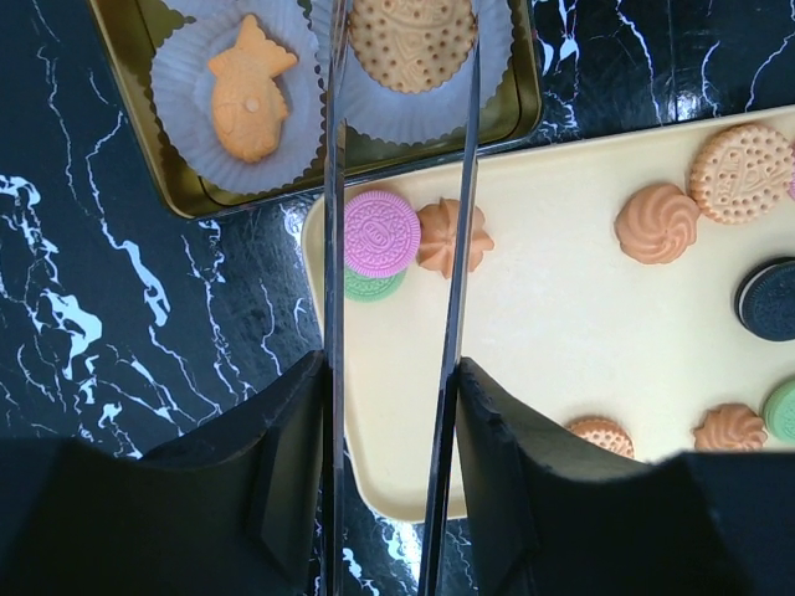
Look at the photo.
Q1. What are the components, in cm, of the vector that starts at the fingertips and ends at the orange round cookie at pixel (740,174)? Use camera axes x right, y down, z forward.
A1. 17.2, -8.3, 8.9

